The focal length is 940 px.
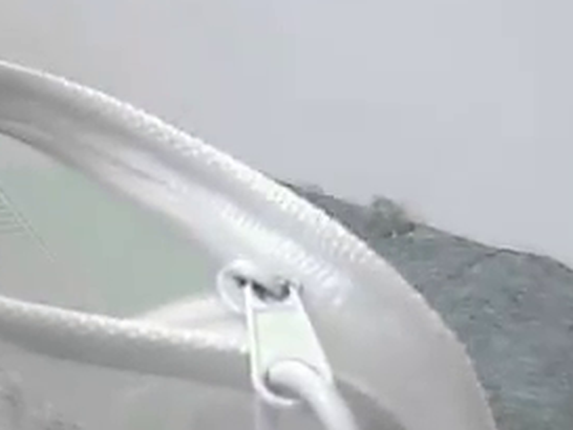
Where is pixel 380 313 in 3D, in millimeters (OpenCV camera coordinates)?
(14, 14, 139)

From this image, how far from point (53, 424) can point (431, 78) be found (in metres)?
0.292

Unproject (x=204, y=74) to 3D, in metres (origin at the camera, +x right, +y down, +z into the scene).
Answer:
(-0.061, -0.103, 0.709)

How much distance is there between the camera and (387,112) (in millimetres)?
593

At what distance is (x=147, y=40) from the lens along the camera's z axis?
742 millimetres

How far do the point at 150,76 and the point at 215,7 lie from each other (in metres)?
0.113

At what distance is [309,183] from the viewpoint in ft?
2.210

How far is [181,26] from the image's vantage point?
706mm

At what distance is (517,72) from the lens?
0.519 metres

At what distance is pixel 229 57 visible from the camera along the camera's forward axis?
678mm

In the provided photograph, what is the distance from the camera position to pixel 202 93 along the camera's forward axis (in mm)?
718

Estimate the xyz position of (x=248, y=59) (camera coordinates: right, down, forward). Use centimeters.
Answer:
(-2.6, -10.7, 66.6)

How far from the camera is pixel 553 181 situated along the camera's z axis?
53.0 centimetres

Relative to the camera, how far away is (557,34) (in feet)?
1.623
